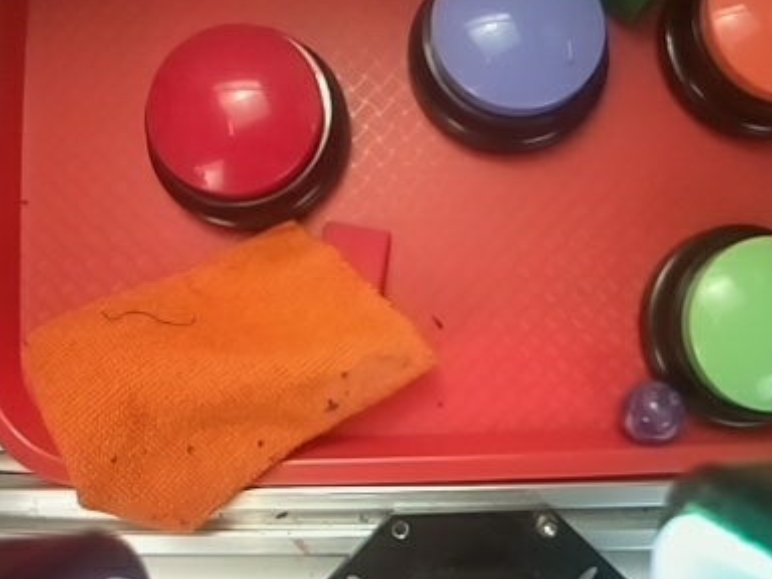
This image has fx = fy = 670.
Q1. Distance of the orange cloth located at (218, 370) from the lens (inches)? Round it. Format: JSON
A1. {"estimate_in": 10}

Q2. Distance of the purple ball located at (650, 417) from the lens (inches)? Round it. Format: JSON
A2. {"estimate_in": 11}

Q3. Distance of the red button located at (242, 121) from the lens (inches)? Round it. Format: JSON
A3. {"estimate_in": 10}

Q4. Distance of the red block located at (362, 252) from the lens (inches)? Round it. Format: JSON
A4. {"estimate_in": 11}

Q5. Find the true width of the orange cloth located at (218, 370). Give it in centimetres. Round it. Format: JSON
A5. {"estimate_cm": 9}

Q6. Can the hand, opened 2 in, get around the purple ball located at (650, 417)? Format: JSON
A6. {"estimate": true}

